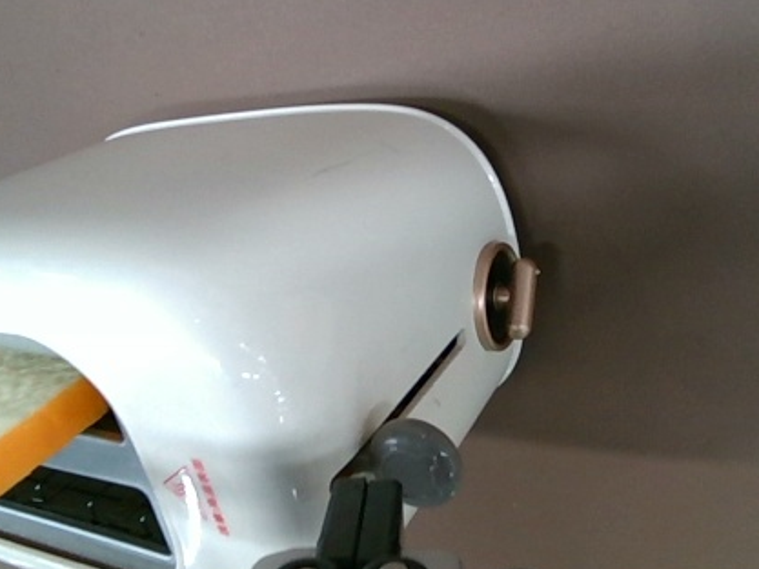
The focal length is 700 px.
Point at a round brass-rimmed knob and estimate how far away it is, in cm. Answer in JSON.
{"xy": [505, 291], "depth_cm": 25.7}
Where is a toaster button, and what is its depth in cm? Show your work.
Pixel: (421, 462)
Edge pixels: (381, 427), (453, 494)
Apparent span = sqrt((453 - 381)^2 + (494 - 427)^2) = 98 px
Physical span: about 2.4 cm
Distance = focal length * physical span / apparent span = 700 * 2.4 / 98 = 17.1 cm
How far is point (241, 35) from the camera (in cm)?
30.0
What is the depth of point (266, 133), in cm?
24.9
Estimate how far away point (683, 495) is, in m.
0.307
